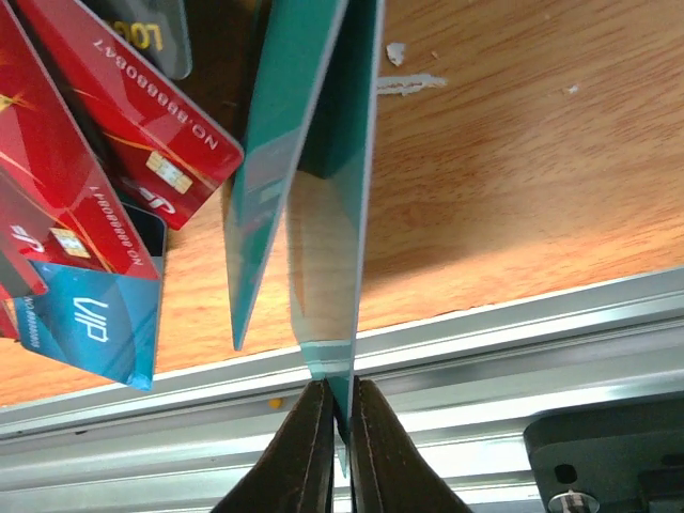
1. Out of the spot at 509,300 and the spot at 133,343, which one is the farther away?
[1] the spot at 133,343
[2] the spot at 509,300
[1] the spot at 133,343
2. Would the spot at 482,249 be farther from the viewpoint than the spot at 628,314?
[1] No
[2] Yes
[1] No
3. How much more remote from the camera is the spot at 623,376 than the spot at 643,237?
[1] 0.005 meters
[2] 0.003 meters
[3] 0.025 meters
[4] 0.012 meters
[3] 0.025 meters
4. I'd like the distance from the camera to the spot at 28,337.
[1] 0.113 meters
[2] 0.160 meters
[2] 0.160 meters
5. How far off is the spot at 628,314 from the spot at 28,337?
[1] 0.215 meters
[2] 0.111 meters
[1] 0.215 meters
